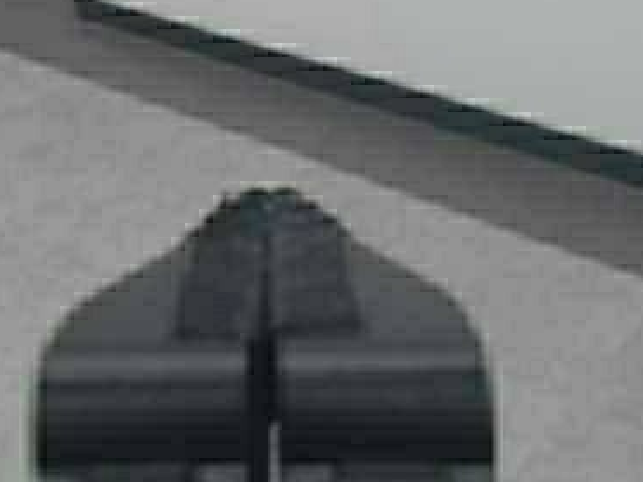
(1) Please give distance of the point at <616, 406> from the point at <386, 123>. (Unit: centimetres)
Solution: Roughly 100.3 centimetres.
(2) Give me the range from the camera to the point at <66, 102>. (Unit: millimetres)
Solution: The point at <66, 102> sits about 2611 millimetres away.
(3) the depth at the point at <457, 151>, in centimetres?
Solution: About 239.9 centimetres.
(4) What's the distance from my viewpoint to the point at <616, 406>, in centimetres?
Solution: It's about 170.0 centimetres away.
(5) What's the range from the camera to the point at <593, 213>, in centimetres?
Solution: That's 217.0 centimetres.
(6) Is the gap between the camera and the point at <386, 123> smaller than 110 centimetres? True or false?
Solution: false
